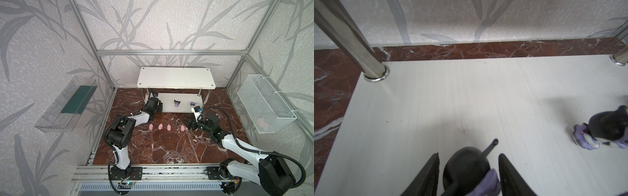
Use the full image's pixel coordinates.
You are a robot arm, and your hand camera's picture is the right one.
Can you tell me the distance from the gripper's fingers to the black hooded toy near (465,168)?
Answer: Distance is 2.4 centimetres.
